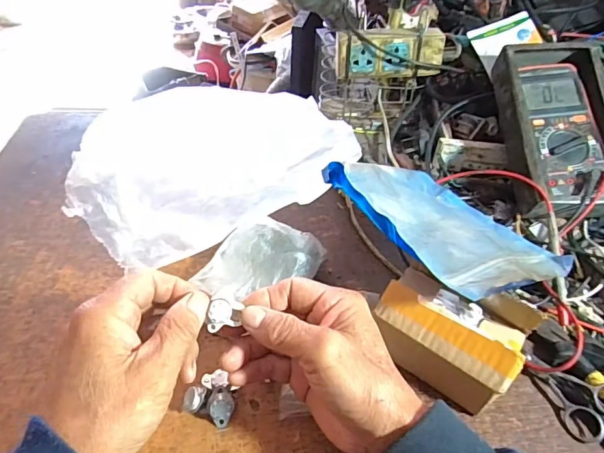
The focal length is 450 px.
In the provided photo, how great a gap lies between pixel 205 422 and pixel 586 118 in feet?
1.72

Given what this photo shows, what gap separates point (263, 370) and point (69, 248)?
0.26 metres

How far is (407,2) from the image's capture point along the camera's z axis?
0.59 metres

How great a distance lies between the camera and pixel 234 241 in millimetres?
437

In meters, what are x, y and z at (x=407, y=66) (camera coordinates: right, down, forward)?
(0.137, -0.208, 0.580)

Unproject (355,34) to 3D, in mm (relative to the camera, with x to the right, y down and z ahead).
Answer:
(67, -239, 555)

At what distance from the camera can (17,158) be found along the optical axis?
556mm

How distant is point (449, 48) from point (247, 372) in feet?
1.69

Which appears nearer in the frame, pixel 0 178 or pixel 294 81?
pixel 0 178

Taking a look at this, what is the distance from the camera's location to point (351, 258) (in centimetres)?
46.9

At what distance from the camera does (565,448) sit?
0.34 metres

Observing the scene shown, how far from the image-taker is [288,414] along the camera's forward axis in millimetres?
343

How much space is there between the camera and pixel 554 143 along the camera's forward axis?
1.678 feet

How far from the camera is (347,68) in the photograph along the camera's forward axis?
0.58m

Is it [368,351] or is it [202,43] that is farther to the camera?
[202,43]

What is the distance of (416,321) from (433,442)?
0.359ft

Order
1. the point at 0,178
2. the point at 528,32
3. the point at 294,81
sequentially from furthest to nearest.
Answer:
1. the point at 294,81
2. the point at 528,32
3. the point at 0,178

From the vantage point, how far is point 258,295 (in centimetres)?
32.0

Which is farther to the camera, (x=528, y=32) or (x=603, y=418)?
(x=528, y=32)

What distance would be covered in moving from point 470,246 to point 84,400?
0.31 metres

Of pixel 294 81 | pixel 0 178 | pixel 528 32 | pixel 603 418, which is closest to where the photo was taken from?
pixel 603 418

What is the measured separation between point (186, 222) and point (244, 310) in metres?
0.20

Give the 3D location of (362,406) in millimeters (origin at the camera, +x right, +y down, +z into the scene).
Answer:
(36, 106, 262)
